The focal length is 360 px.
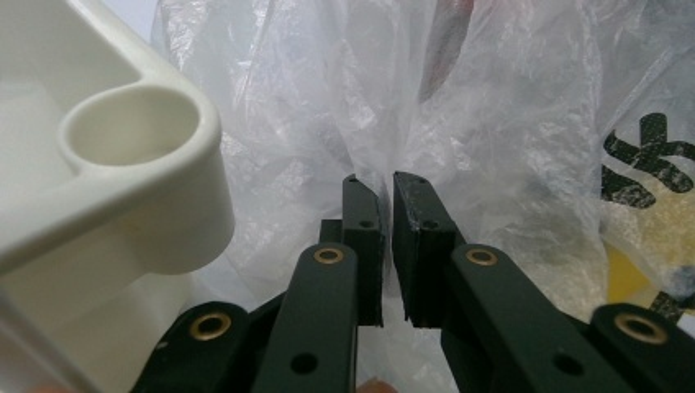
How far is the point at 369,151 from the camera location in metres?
0.124

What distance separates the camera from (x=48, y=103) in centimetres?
15.6

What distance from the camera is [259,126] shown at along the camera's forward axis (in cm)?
14.0

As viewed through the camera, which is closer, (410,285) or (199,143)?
(199,143)

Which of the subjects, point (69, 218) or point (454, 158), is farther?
point (454, 158)

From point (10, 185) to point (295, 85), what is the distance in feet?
0.362

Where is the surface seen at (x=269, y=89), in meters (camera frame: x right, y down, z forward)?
(-0.031, -0.043, 0.143)

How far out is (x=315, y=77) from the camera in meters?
0.139

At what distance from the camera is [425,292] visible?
8.0 cm

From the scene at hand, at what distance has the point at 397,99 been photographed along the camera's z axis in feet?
0.426

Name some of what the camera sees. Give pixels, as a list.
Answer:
- clear plastic bag (510, 123)
- white tray (123, 164)

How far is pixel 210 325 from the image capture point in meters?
0.061

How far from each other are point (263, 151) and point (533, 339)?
112 millimetres

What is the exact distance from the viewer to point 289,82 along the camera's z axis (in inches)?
5.58

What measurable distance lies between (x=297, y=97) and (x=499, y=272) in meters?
0.103

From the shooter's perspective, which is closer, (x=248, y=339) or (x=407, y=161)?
(x=248, y=339)

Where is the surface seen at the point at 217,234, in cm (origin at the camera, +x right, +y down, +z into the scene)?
(-1.9, 0.6, 5.1)
